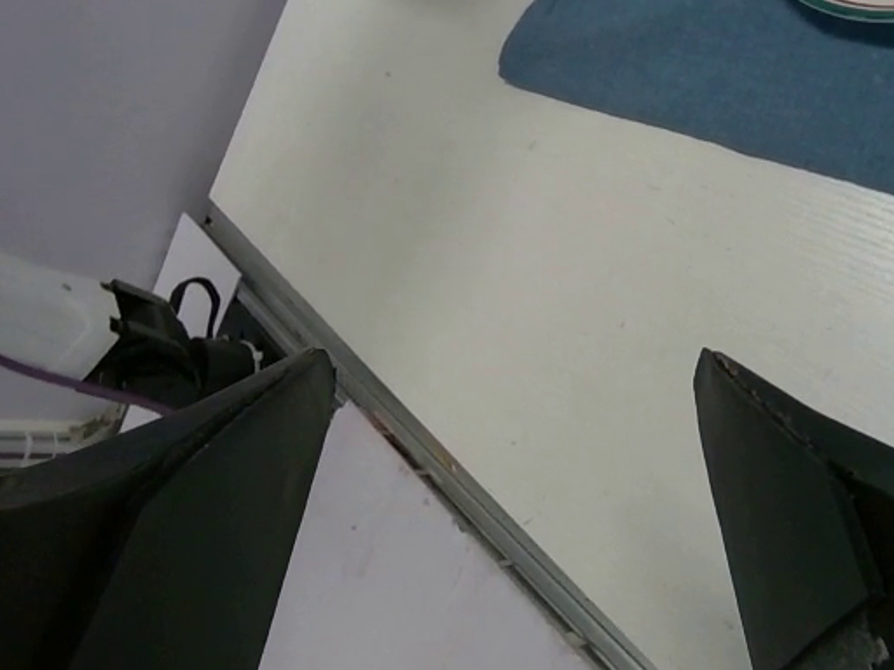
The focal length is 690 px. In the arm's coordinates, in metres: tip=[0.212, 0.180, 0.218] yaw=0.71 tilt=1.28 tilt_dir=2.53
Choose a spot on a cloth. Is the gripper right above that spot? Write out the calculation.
Cloth: pixel (659, 25)
Where the gripper would land: (824, 436)
Offset right in the image ≈ -0.063 m
Offset up in the image ≈ 0.238 m
Image right, in the arm's axes = (cos(yaw), sin(yaw)) = (cos(0.71), sin(0.71)) = (0.758, 0.652)
Image up, in the arm's axes = (-sin(yaw), cos(yaw)) = (-0.652, 0.758)
Move = offset right · image right + offset up · image up = -0.063 · (0.758, 0.652) + 0.238 · (-0.652, 0.758) = (-0.203, 0.139) m
Target = tip + move = (0.212, 0.180) + (-0.203, 0.139) = (0.009, 0.319) m
Distance to move = √((-0.203)² + 0.139²) = 0.246 m
Lined up (within 0.02 m)? 0.246 ≥ 0.02, so no
